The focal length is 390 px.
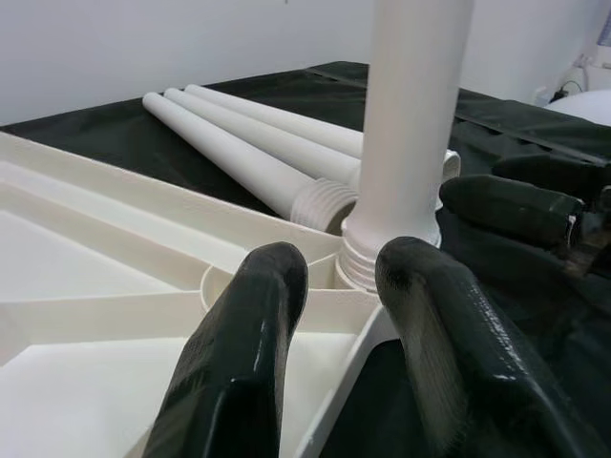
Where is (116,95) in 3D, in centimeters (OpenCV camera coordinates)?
(-26.5, -17.6, 52.1)

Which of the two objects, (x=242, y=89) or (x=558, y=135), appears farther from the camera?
(x=242, y=89)

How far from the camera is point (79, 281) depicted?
0.22 meters

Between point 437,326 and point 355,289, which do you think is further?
point 355,289

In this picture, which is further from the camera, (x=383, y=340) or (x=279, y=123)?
(x=279, y=123)

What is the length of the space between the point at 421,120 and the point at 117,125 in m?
0.43

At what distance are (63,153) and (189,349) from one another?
307 millimetres

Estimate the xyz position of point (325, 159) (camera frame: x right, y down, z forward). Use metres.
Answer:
(0.010, -0.052, 0.306)

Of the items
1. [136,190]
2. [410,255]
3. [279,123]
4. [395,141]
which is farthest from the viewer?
[279,123]

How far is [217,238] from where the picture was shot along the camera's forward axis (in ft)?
0.82

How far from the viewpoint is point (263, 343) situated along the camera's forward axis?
0.06m

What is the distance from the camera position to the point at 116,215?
0.27 meters

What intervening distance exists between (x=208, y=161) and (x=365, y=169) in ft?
0.83

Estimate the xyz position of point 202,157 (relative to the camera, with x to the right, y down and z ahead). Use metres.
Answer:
(-0.111, -0.069, 0.393)

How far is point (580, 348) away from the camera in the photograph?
189 mm

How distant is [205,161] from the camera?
0.39 meters

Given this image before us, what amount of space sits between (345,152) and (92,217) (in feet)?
0.67

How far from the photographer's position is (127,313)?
0.610 feet

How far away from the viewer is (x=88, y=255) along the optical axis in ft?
0.78

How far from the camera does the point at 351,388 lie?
0.16 metres

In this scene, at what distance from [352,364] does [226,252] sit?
0.12m

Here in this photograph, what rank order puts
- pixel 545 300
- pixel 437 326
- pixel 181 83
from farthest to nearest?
pixel 181 83 > pixel 545 300 > pixel 437 326

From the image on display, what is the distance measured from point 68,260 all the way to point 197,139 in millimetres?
183
